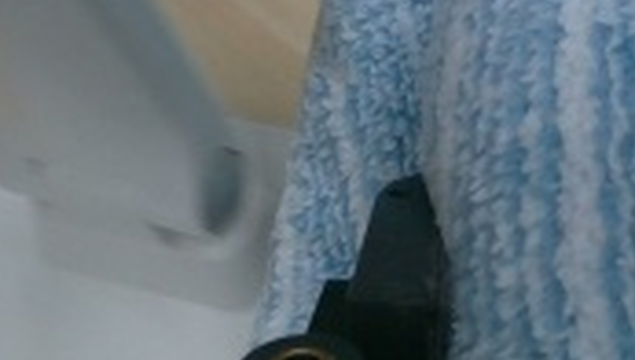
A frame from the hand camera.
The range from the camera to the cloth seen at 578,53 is 3.1 inches.
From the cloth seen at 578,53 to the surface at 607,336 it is 1.2 inches.
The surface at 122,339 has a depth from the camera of 6.4 inches.
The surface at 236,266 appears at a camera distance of 6.5 inches.
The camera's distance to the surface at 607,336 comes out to 2.6 inches.
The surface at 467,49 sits 3.4 inches from the camera.
